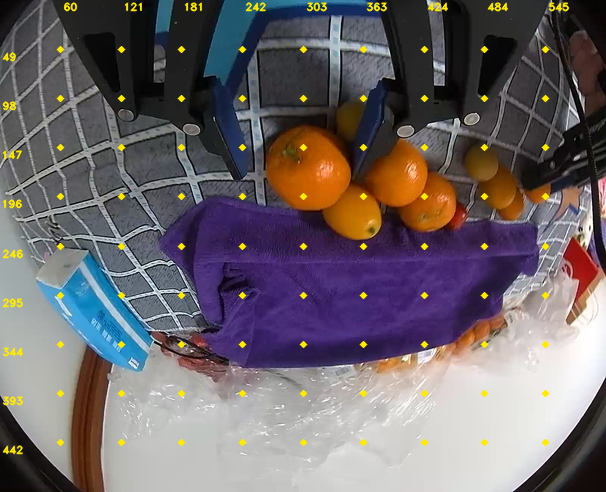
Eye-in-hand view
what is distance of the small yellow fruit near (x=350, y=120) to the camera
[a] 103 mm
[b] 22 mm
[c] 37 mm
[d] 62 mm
[a]
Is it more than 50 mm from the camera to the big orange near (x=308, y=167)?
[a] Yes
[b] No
[a]
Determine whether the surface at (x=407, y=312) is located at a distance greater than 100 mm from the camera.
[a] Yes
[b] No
[a]
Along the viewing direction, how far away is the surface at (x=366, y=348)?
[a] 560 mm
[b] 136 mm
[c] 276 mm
[c]
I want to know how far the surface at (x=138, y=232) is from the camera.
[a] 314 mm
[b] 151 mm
[b]
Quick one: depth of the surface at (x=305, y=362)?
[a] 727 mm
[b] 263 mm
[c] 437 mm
[b]
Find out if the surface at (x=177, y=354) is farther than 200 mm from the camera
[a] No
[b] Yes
[b]
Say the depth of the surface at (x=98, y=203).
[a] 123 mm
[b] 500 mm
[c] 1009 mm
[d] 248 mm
[a]
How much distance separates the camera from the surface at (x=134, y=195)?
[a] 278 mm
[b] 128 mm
[b]
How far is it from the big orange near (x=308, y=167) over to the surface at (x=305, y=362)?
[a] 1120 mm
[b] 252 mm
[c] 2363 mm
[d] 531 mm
[b]
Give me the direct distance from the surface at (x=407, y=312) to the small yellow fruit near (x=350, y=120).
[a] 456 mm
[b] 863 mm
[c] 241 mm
[c]
